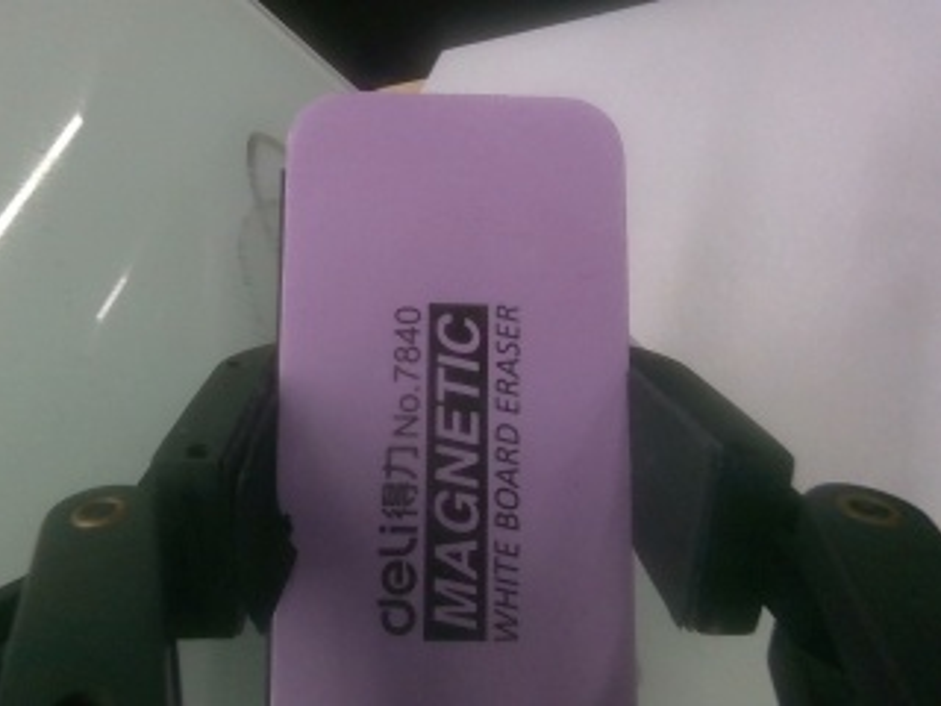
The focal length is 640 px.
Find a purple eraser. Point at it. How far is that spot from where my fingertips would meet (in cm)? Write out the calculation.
Where the fingertips would meet: at (440, 389), depth ≈ 11.2 cm
Purple eraser: at (457, 601), depth ≈ 7.7 cm
Ahead = object depth - fingertip depth = 7.7 - 11.2 = -3.5 cm
Right of the fingertips ≈ -0.1 cm
Down from the fingertips ≈ 2.4 cm
Straight-line distance = √(ahead² + right² + down²) = √((-3.5)² + (-0.1)² + 2.4²) = 4.2 cm
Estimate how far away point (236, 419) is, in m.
0.074
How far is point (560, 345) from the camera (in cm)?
8.2
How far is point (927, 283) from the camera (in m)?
0.224
